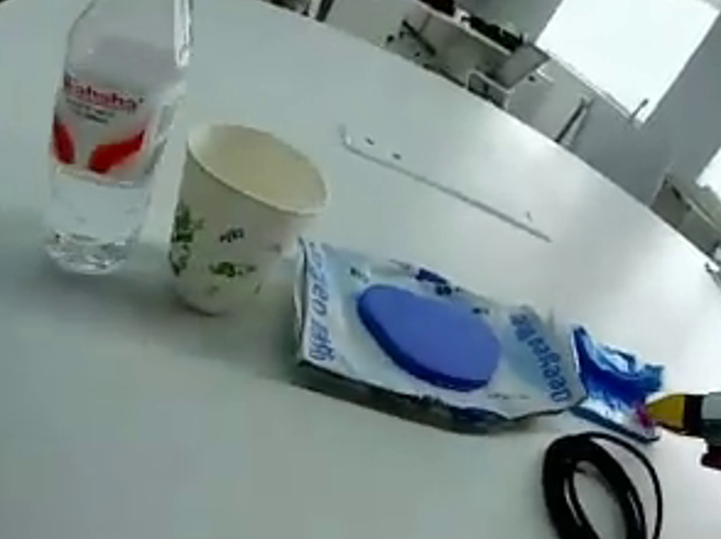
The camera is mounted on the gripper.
The paper cup is the target. Which way does the long thin strip have to move in the image to reach it, right or left?
(A) right
(B) left

B

Moving the smaller blue wet-wipe packet toward the long thin strip: is that a move to the left or to the right in this view?
(A) right
(B) left

B

Which way across the photo must the blue disc be dragged so that it reaches the paper cup? Choose right or left.
(A) left
(B) right

A

If the blue disc is the reference, is the long thin strip closer to the camera or farther away?
(A) farther
(B) closer

A

From the camera's viewpoint, does the paper cup sit closer or farther than the long thin strip?
(A) farther
(B) closer

B

